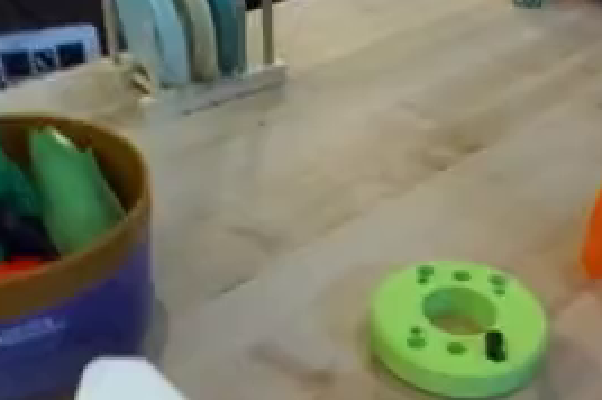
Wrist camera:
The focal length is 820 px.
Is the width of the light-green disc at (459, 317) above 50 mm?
Yes

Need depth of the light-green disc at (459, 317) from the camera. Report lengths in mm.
Approx. 428 mm

